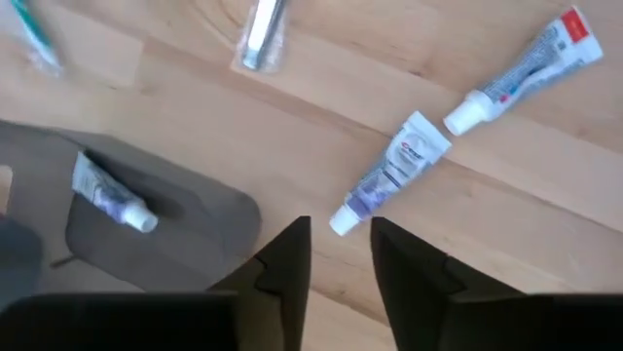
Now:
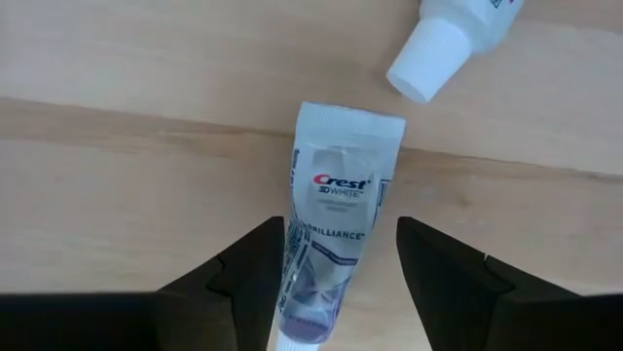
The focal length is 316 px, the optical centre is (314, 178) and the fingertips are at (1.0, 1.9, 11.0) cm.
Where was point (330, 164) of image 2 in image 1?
[412, 140]
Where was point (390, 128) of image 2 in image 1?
[442, 142]
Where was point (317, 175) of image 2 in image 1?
[404, 142]
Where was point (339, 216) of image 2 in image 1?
[403, 164]
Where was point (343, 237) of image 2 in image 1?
[400, 172]
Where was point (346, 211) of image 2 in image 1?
[407, 163]
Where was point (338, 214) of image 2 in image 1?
[403, 162]
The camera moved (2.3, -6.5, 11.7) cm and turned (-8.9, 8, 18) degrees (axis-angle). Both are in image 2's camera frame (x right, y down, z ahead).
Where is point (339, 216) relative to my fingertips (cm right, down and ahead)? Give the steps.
Match in image 1: (403, 164)
Lens distortion: small
With the camera's turn undone = (403, 164) rotated by (8.9, -8, -18) degrees = (343, 96)
Parallax in y = 96 - 216 = -120 px
Pixels from centre = 96 - 178 = -82 px
Depth = (focal length * move down - pixels from centre * move ahead) / parallax = (316 * (-6.5) - (-82) * 11.7) / (-120) = (-2054 - (-959.4)) / (-120) = -1094.6 / (-120) = 9.1 cm
Right of the camera = (x - centre x) * depth / focal length = (339 - 314) * 9.1 / 316 = 0.7 cm
Down from the camera = (y - centre y) * depth / focal length = (216 - 178) * 9.1 / 316 = 1.1 cm
From the fingertips = (right, down, depth) - fingertips = (0.7, 1.1, 9.1) - (1.0, 1.9, 11.0) = (-0.3, -0.8, -1.9) cm
Between the fingers? maybe
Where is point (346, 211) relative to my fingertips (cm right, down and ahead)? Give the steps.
Match in image 1: (407, 163)
Lens distortion: small
With the camera's turn undone = (407, 163) rotated by (8.9, -8, -18) degrees = (346, 94)
Parallax in y = 94 - 211 = -117 px
Pixels from centre = 94 - 178 = -84 px
Depth = (focal length * move down - pixels from centre * move ahead) / parallax = (316 * (-6.5) - (-84) * 11.7) / (-117) = (-2054 - (-982.8)) / (-117) = -1071.2 / (-117) = 9.2 cm
Right of the camera = (x - centre x) * depth / focal length = (346 - 314) * 9.2 / 316 = 0.9 cm
Down from the camera = (y - centre y) * depth / focal length = (211 - 178) * 9.2 / 316 = 1.0 cm
From the fingertips = (right, down, depth) - fingertips = (0.9, 1.0, 9.2) - (1.0, 1.9, 11.0) = (-0.1, -0.9, -1.8) cm
Between the fingers? maybe
